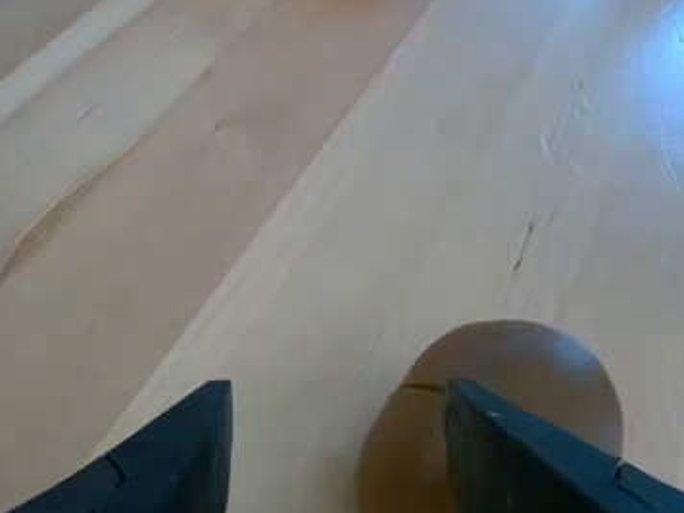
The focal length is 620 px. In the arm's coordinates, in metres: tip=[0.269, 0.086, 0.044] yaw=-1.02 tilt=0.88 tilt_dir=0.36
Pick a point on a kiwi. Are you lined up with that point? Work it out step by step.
Kiwi: at (412, 479)
Where the gripper would land, going straight down: (263, 477)
Offset right in the picture ≈ 0.024 m
Offset up in the picture ≈ -0.007 m
Picture right, in the arm's axes = (cos(yaw), sin(yaw)) = (cos(-1.02), sin(-1.02)) = (0.523, -0.852)
Picture up, in the arm's axes = (-sin(yaw), cos(yaw)) = (0.852, 0.523)
Move = offset right × picture right + offset up × picture up = 0.024 × (0.523, -0.852) + (-0.007) × (0.852, 0.523) = (0.007, -0.024) m
New position = tip + move = (0.269, 0.086) + (0.007, -0.024) = (0.276, 0.062) m
Distance to move = √(0.007² + (-0.024)²) = 0.025 m
Lined up (within 0.02 m)? 0.025 ≥ 0.02, so no
